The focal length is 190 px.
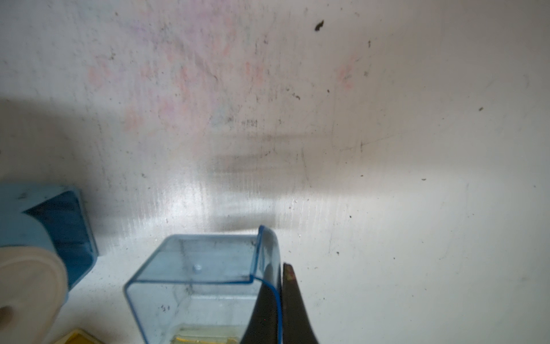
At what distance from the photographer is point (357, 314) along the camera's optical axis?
17.5 cm

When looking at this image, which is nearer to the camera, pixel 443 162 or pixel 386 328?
pixel 443 162

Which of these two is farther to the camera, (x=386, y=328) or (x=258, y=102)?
(x=386, y=328)

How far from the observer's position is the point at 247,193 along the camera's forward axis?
0.420 ft

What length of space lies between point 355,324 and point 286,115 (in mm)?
187

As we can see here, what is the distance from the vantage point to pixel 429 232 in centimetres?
15.6

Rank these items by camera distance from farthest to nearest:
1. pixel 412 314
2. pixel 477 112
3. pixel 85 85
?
1. pixel 412 314
2. pixel 477 112
3. pixel 85 85

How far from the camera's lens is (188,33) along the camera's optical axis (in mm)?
99

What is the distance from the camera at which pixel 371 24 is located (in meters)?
0.107

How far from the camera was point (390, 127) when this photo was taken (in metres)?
0.126

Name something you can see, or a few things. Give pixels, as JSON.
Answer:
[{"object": "clear blue tray", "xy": [202, 268]}]

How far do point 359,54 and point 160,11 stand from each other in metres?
0.107

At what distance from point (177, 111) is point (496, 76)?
0.201m

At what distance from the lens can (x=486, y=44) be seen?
0.385 feet

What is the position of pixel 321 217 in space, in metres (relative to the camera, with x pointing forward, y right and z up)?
(0.140, 0.032, -0.032)

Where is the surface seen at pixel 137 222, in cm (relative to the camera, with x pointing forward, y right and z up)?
(12.5, -9.1, -3.2)

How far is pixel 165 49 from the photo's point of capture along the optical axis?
0.326 ft

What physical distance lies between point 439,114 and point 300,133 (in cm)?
9.3
